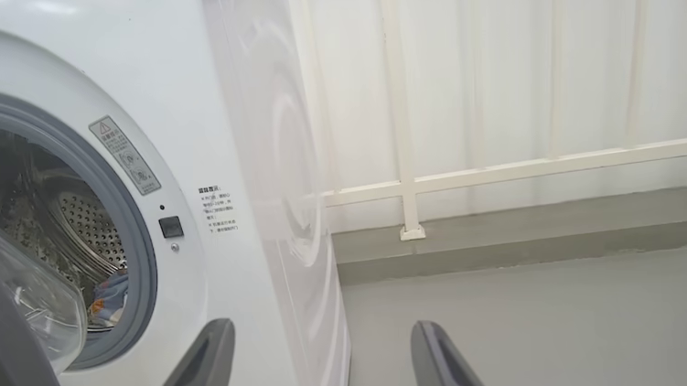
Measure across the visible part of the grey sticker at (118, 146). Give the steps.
Actual size ~ 8.3 cm
Edge pixels: (98, 120), (154, 191)
Size in pixels = sqrt((154 - 98)**2 + (191 - 120)**2) = 90 px
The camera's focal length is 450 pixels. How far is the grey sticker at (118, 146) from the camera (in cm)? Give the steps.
Distance = focal length * actual size / size in pixels = 450 * 8.3 / 90 = 41.5 cm
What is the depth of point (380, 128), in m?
1.179
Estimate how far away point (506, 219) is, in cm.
124.4
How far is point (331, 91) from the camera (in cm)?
115.5
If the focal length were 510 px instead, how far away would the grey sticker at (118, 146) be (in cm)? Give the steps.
Distance = focal length * actual size / size in pixels = 510 * 8.3 / 90 = 47.0 cm
